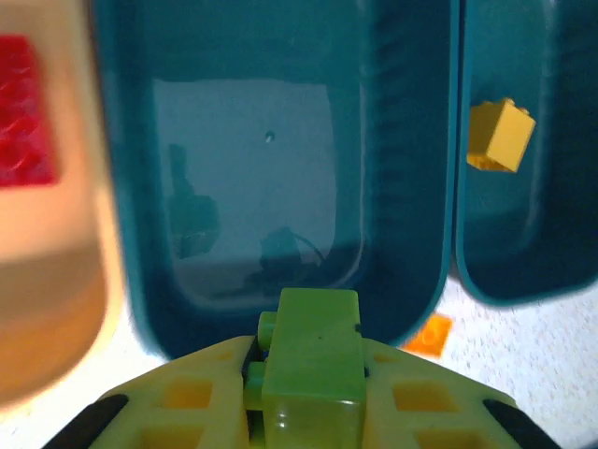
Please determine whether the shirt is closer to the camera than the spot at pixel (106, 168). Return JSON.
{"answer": null}
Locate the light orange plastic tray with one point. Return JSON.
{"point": [56, 281]}
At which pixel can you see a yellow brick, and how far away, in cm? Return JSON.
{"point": [500, 136], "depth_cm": 24.5}
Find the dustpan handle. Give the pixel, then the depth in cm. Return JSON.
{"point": null, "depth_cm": null}
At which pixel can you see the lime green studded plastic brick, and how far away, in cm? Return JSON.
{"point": [313, 346], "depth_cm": 7.4}
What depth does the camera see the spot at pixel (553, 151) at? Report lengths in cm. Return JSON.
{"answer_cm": 29.9}
